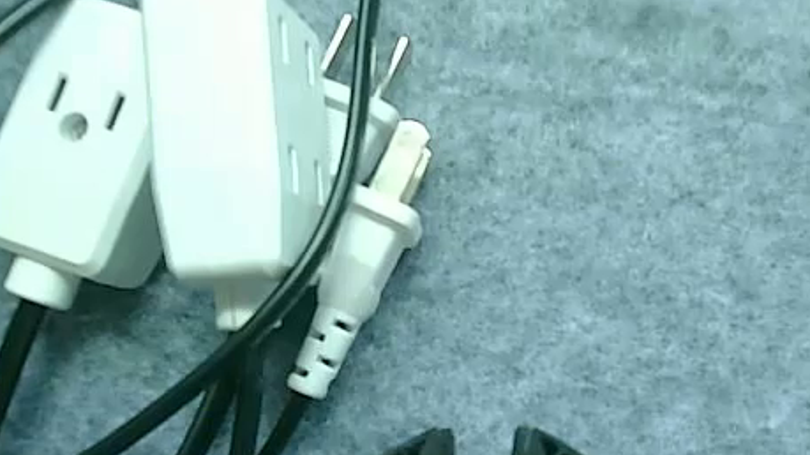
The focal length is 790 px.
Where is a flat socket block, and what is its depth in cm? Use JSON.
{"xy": [223, 133], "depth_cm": 13.3}
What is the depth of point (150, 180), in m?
0.148
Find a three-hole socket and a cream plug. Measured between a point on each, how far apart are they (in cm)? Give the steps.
Three-hole socket: pixel (66, 150), depth ≈ 14.6 cm
Cream plug: pixel (366, 247), depth ≈ 15.0 cm
Offset across the image ≈ 5.7 cm
Depth offset = 15.0 − 14.6 = 0.4 cm
Straight-line distance = √(offset across the image² + depth offset²) = √(5.7² + 0.4²) = 5.7 cm
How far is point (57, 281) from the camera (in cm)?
14.8
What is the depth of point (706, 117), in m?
0.170
